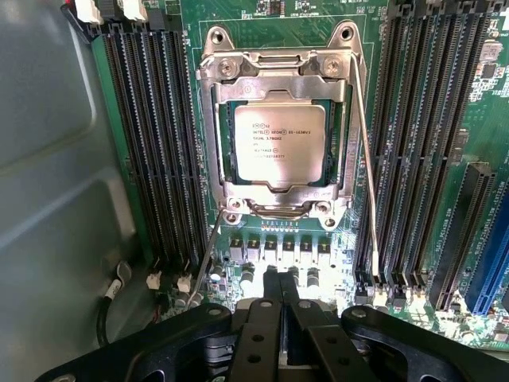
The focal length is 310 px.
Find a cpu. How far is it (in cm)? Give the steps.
Pixel: (278, 143)
Endpoints: (234, 146), (324, 146)
Span in the image = 324 - 234 = 90 px
Real span: about 4.4 cm
Distance from the camera = focal length * real span / span in the image = 310 * 4.4 / 90 = 15.2 cm
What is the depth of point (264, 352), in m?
0.08
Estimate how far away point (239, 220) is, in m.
0.18
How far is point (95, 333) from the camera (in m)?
0.17
